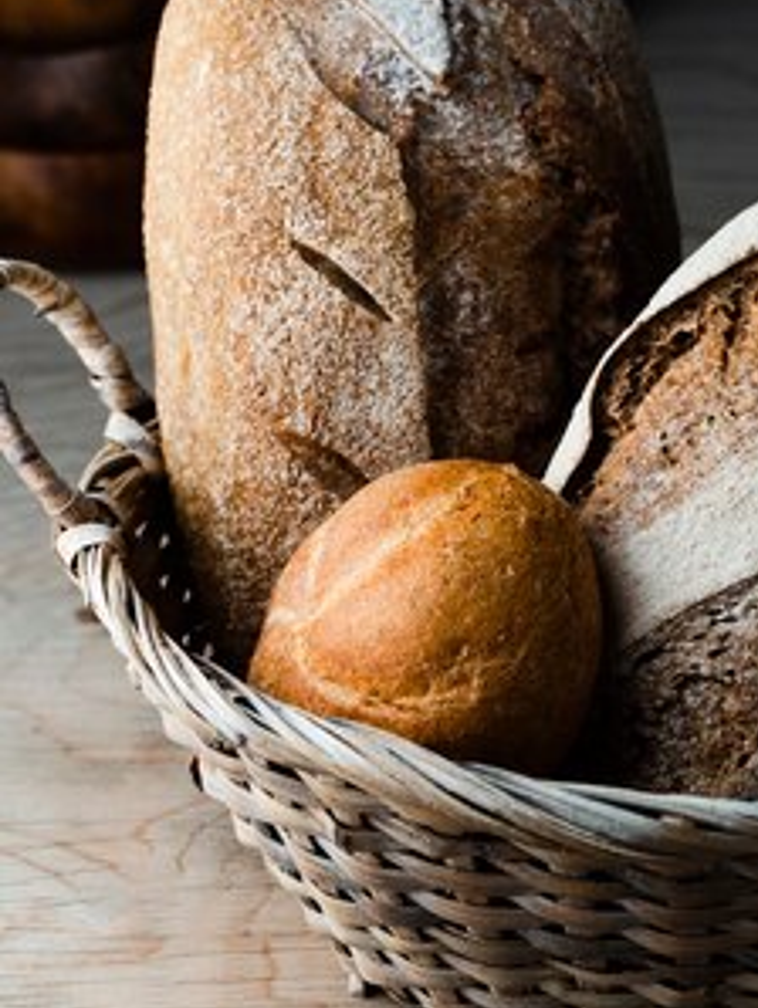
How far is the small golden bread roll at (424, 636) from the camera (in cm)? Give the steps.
Edge pixels: (274, 585), (597, 685)
Real size ≈ 7.1 cm
Apparent size = √((597 − 274)² + (685 − 585)²) = 338 px
Focal length ≈ 4400 px
Distance from the camera = focal length × real size / apparent size = 4400 × 7.1 / 338 = 92.4 cm
